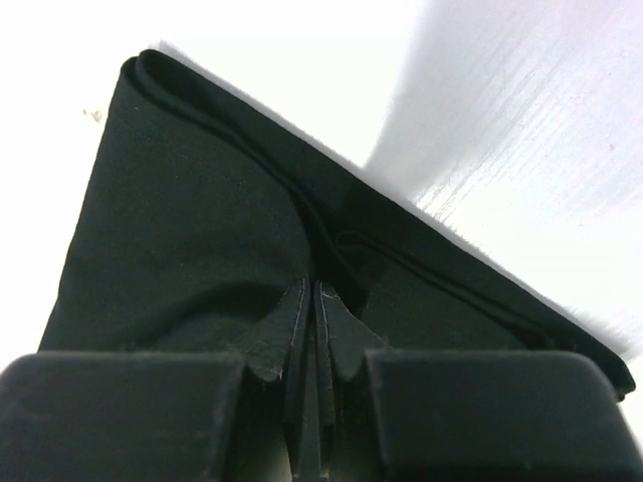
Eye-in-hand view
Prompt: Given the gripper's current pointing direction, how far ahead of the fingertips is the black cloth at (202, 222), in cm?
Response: around 3.5 centimeters

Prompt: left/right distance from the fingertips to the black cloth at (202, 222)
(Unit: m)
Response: left by 0.048 meters

